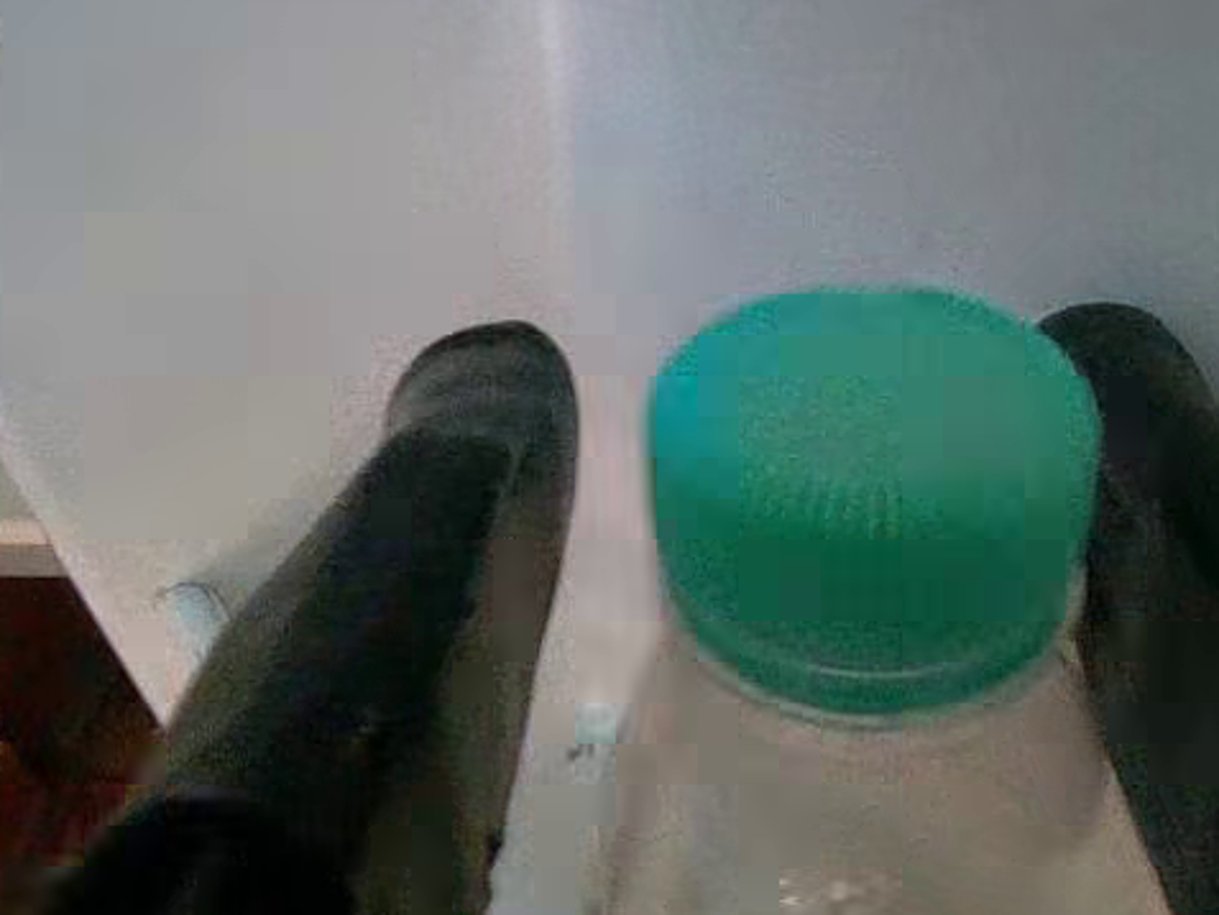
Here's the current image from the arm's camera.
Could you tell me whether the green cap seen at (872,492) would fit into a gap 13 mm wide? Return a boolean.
False
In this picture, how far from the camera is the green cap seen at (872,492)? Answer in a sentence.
The green cap seen at (872,492) appears at a camera distance of 67 mm.
